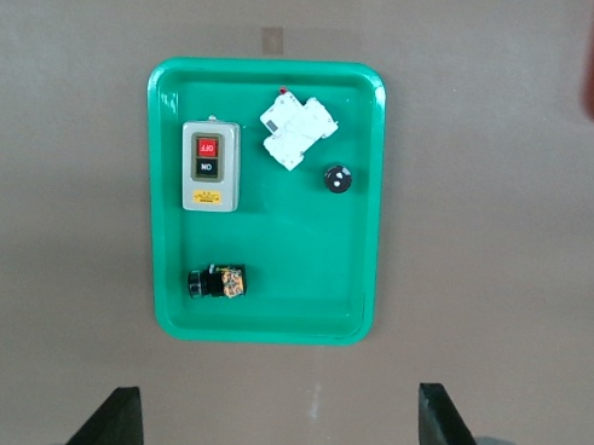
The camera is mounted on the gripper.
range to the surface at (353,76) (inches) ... 20.1
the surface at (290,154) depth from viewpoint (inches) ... 20.4
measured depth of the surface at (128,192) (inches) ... 22.6
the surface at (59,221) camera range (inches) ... 23.1
